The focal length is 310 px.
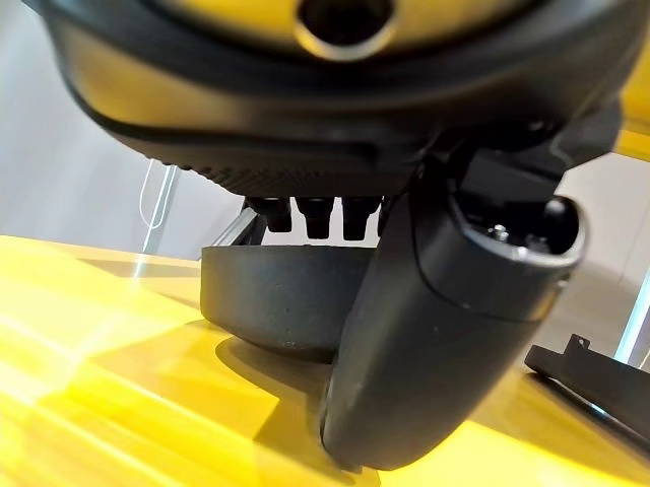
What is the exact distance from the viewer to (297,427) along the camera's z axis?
0.310 ft

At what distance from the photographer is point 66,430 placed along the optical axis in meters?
0.072

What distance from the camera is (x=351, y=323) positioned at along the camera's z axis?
77 millimetres

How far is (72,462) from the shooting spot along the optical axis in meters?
0.068

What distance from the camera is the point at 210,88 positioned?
47 mm

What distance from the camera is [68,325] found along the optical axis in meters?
0.119

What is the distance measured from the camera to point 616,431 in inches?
8.55

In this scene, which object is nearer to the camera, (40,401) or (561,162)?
(561,162)

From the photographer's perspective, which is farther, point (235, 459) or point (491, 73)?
point (235, 459)

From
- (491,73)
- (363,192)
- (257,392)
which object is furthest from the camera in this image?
(257,392)

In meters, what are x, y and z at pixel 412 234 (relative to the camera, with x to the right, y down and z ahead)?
(0.014, -0.004, 0.058)

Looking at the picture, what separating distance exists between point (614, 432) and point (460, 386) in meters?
0.244

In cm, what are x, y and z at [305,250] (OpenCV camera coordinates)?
(-1.2, -0.2, 10.5)

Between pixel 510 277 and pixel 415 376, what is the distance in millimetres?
28

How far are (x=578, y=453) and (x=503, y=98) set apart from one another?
18.9 cm

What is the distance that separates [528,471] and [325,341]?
0.097 meters

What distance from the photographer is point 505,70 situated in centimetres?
4.3

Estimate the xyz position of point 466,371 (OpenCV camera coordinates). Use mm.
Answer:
(25, 23, 60)

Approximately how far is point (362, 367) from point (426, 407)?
1.6cm

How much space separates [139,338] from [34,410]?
5.0 cm

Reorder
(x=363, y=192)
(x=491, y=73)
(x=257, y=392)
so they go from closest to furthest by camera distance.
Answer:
(x=491, y=73) → (x=363, y=192) → (x=257, y=392)

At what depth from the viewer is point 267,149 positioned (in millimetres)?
56

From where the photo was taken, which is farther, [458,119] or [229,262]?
[229,262]
